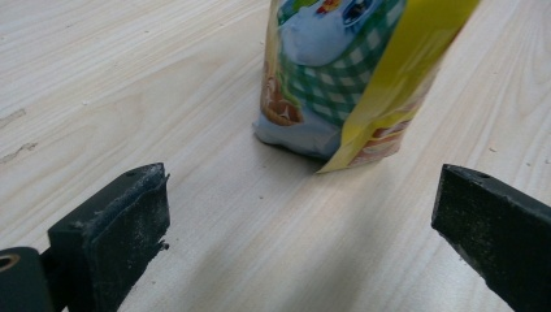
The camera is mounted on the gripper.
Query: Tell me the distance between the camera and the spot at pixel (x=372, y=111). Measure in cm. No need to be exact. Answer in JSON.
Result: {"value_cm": 9}
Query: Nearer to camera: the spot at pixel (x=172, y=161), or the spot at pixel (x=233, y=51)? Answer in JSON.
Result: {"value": "spot at pixel (x=172, y=161)"}
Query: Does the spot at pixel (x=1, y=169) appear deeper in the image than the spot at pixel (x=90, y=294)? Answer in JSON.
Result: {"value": true}
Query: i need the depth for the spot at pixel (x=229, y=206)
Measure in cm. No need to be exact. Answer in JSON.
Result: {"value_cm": 13}
